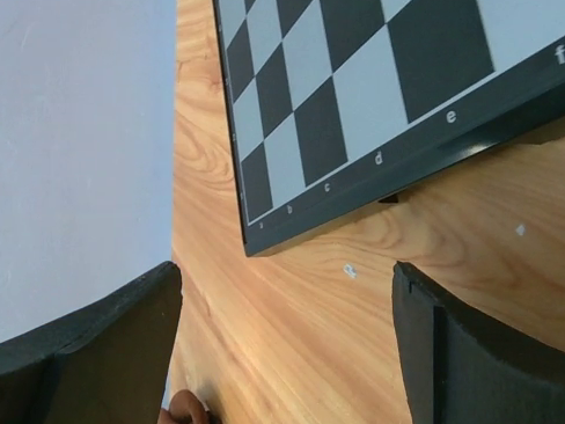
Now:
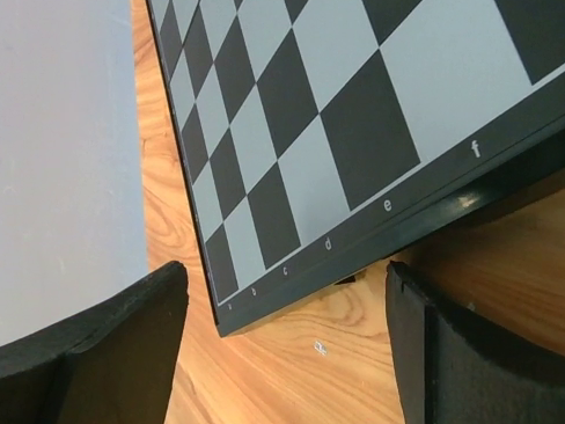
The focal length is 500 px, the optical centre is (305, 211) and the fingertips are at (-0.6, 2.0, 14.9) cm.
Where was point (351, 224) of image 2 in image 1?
[408, 137]
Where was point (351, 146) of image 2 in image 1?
[418, 55]
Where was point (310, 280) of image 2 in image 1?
[351, 199]
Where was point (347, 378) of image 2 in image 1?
[376, 300]
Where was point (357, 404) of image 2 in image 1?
[382, 326]
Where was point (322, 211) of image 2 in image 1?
[376, 125]
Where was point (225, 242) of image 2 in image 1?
[263, 161]
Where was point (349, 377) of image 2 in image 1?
[377, 299]
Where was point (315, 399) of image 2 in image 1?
[338, 320]
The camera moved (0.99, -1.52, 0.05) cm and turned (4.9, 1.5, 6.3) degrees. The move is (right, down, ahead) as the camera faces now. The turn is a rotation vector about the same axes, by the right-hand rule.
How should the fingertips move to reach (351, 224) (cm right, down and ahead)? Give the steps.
In image 1: (408, 137)
Lens distortion: small
Corrected for the turn = (408, 137) rotated by (-4.9, -1.5, -6.3) degrees = (387, 170)
Disparity in y = 170 - 224 = -54 px
Pixels from centre = 170 - 211 = -41 px
Depth = (focal length * move down - pixels from centre * move ahead) / disparity = (500 * (-1.52) - (-41) * 0.05) / (-54) = (-760 - (-2.05)) / (-54) = -757.95 / (-54) = 14.0 cm
Right of the camera = (x - centre x) * depth / focal length = (351 - 305) * 14.0 / 500 = 1.3 cm
Down from the camera = (y - centre y) * depth / focal length = (224 - 211) * 14.0 / 500 = 0.4 cm
Offset = (right, down, depth) - fingertips = (1.3, 0.4, 14.0) - (-0.6, 2.0, 14.9) = (1.9, -1.6, -0.9) cm
Is that point where the fingertips would close? maybe
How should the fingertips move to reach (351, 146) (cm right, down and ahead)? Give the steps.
In image 1: (418, 55)
Lens distortion: small
Corrected for the turn = (418, 55) rotated by (-4.9, -1.5, -6.3) degrees = (387, 91)
Disparity in y = 91 - 146 = -55 px
Pixels from centre = 91 - 211 = -120 px
Depth = (focal length * move down - pixels from centre * move ahead) / disparity = (500 * (-1.52) - (-120) * 0.05) / (-55) = (-760 - (-6)) / (-55) = -754 / (-55) = 13.7 cm
Right of the camera = (x - centre x) * depth / focal length = (351 - 305) * 13.7 / 500 = 1.3 cm
Down from the camera = (y - centre y) * depth / focal length = (146 - 211) * 13.7 / 500 = -1.8 cm
Offset = (right, down, depth) - fingertips = (1.3, -1.8, 13.7) - (-0.6, 2.0, 14.9) = (1.9, -3.8, -1.2) cm
Is that point where the fingertips would close? no
